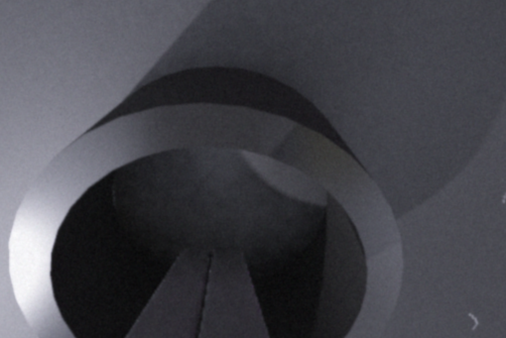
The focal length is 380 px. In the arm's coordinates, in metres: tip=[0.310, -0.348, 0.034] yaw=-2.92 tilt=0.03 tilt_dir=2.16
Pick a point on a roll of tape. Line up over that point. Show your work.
Roll of tape: pixel (114, 282)
Where the gripper would land: (218, 209)
Error right in the picture ≈ -0.034 m
Error up in the picture ≈ -0.013 m
Picture right, in the arm's axes = (cos(yaw), sin(yaw)) = (cos(-2.92), sin(-2.92)) = (-0.976, -0.220)
Picture up, in the arm's axes = (-sin(yaw), cos(yaw)) = (0.220, -0.976)
Move = error right · picture right + error up · picture up = -0.034 · (-0.976, -0.220) + (-0.013) · (0.220, -0.976) = (0.030, 0.020) m
Goal = tip + move = (0.310, -0.348) + (0.030, 0.020) = (0.340, -0.328) m
Distance to move = √(0.030² + 0.020²) = 0.036 m
Lined up already (within 0.02 m)? 0.036 ≥ 0.02, so no
